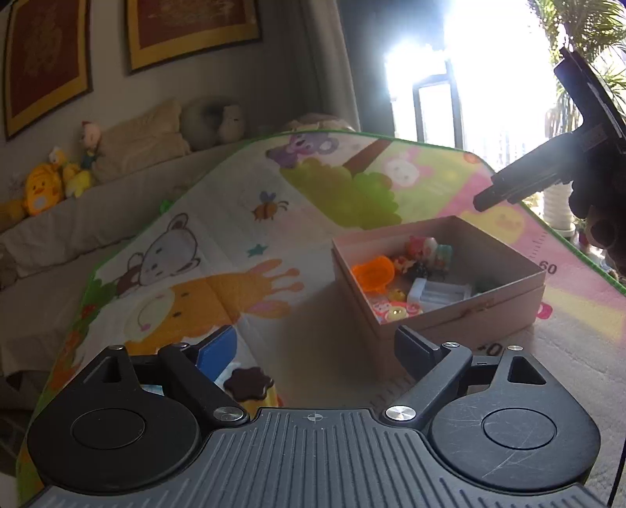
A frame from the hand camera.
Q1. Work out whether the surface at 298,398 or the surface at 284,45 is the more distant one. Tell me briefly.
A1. Farther: the surface at 284,45

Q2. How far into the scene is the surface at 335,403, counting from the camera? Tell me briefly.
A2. 23.4 cm from the camera.

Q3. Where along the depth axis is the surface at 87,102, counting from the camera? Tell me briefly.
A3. I'd estimate 99.3 cm.

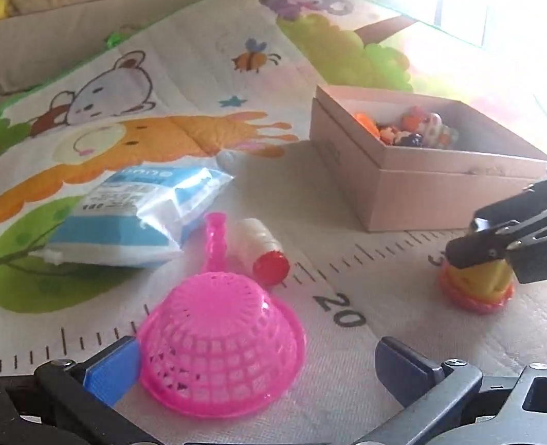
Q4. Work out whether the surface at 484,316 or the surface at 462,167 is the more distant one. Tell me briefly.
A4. Farther: the surface at 462,167

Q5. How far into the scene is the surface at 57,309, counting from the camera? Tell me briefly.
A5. 19.7 cm from the camera.

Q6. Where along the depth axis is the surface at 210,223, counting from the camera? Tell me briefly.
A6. I'd estimate 26.1 cm.

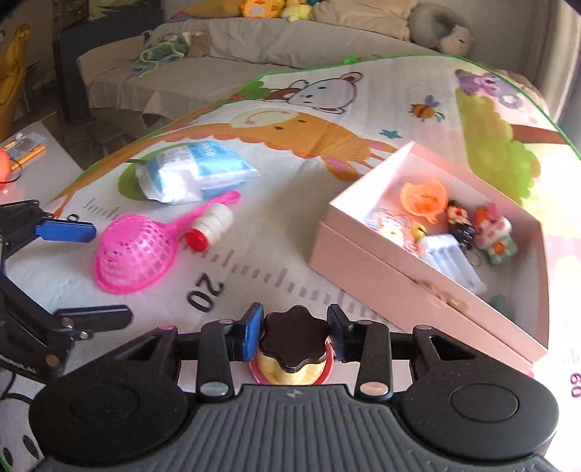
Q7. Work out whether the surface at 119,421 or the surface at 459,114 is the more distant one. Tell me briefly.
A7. Farther: the surface at 459,114

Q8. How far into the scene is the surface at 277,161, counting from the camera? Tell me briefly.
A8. 33.8 cm from the camera.

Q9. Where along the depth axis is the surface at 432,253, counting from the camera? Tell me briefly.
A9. I'd estimate 24.3 cm.

